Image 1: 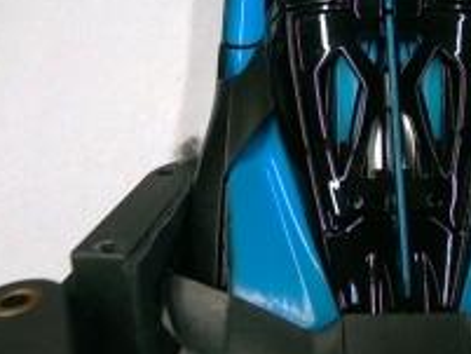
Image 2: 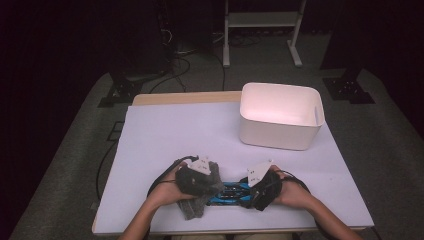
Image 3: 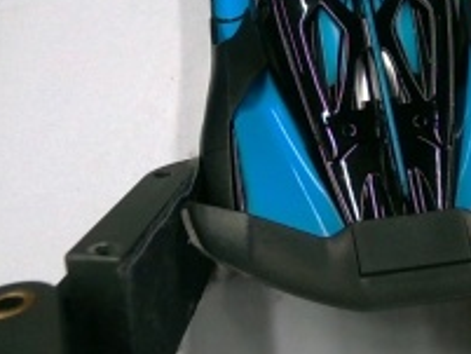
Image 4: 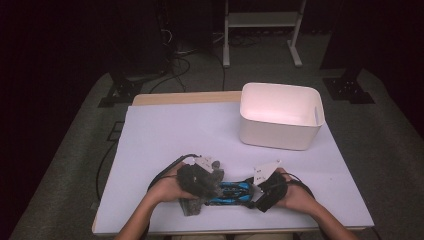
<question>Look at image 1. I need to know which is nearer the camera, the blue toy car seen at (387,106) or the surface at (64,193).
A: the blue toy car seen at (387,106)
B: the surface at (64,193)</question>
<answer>A</answer>
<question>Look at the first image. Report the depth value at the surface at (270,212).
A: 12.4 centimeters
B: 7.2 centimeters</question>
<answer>B</answer>
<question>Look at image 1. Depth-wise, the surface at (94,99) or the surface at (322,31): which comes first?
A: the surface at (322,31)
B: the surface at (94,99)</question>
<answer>A</answer>
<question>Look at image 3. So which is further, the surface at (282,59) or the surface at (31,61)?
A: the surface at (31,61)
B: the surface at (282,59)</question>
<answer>A</answer>
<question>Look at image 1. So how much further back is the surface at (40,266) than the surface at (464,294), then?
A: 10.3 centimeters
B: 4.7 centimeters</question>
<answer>B</answer>
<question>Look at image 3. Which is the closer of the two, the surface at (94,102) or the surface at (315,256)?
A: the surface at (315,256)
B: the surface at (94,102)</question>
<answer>A</answer>
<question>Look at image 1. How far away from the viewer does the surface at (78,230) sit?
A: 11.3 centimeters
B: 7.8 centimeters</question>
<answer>A</answer>
